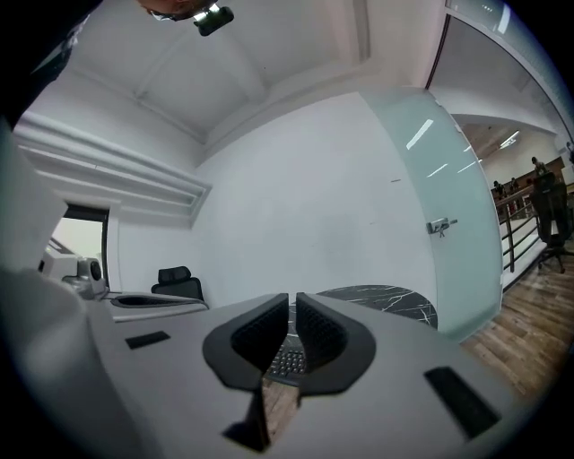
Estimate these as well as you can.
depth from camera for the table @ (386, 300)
56.0 centimeters
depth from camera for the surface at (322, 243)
101.9 centimeters
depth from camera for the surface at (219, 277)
135.9 centimeters
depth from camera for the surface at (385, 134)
86.8 centimeters
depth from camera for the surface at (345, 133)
99.8 centimeters
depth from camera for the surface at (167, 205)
139.0 centimeters
